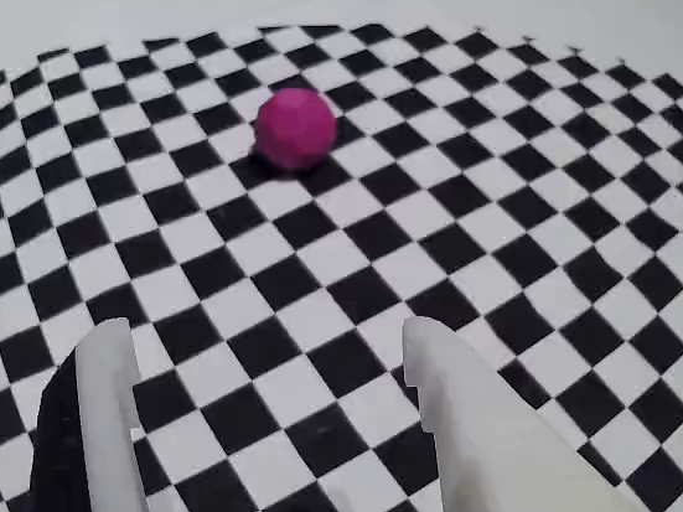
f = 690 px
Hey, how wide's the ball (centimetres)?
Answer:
Looks like 3.4 cm.
